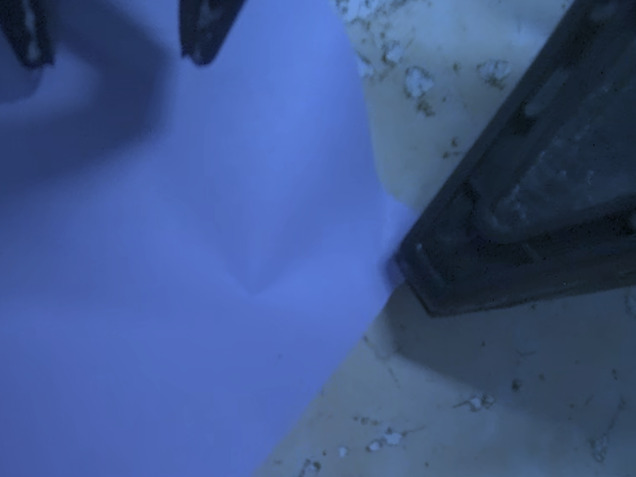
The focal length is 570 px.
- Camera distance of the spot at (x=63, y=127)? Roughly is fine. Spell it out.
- Ninety-two millimetres.
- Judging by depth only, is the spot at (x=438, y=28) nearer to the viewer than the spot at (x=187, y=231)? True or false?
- False.
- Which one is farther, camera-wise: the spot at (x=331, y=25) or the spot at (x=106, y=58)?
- The spot at (x=331, y=25).
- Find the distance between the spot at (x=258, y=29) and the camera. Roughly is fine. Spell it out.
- One hundred twenty-one millimetres.
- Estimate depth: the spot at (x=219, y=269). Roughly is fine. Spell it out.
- One hundred four millimetres.
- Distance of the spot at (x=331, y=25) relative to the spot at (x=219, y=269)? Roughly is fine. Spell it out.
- Fifty-six millimetres.
